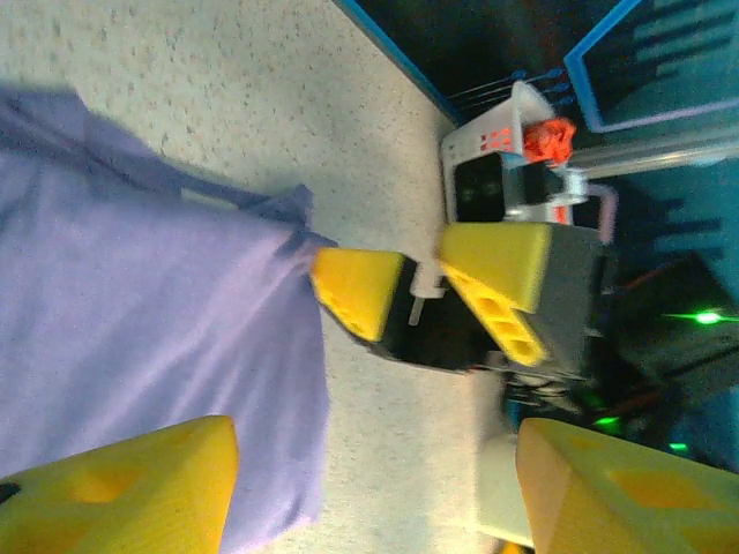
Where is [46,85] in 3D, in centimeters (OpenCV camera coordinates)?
(-14.1, -8.3, 19.5)

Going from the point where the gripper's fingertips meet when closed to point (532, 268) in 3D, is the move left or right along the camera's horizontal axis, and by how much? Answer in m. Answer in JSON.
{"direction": "right", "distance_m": 0.056}

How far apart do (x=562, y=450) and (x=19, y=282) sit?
6.97 inches

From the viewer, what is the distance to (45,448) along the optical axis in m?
0.16

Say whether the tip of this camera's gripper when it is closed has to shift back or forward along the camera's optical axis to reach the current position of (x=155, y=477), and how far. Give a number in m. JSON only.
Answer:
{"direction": "back", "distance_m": 0.027}

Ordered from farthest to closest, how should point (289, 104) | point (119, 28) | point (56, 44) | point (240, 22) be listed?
point (289, 104)
point (240, 22)
point (119, 28)
point (56, 44)

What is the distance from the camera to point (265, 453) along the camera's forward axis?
252 millimetres

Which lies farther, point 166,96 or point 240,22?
point 240,22

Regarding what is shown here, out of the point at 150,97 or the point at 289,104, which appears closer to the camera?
the point at 150,97

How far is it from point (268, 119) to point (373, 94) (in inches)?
6.01

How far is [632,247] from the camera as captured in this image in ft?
2.35

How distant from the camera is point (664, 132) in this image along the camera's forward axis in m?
0.67

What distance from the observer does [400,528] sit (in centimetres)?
42.4

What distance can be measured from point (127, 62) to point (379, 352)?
208mm

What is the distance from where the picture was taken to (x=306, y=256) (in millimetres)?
287

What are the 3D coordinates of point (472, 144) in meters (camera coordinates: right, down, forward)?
(0.116, -0.148, 0.503)

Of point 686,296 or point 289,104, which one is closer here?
point 686,296

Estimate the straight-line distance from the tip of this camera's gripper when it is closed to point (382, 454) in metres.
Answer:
0.34

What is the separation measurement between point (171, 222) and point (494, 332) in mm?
144

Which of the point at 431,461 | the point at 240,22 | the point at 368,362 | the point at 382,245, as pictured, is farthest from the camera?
the point at 431,461

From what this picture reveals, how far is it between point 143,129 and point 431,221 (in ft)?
1.12

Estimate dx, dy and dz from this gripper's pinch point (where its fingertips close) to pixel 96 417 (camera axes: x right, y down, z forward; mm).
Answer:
(-110, 22, 84)

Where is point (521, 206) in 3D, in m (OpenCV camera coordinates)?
(0.083, -0.039, 0.246)

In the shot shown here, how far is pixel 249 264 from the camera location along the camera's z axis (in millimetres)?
243

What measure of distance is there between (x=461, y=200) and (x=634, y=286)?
112 mm

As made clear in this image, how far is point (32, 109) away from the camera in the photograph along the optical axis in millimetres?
187

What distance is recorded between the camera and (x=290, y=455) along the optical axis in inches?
10.48
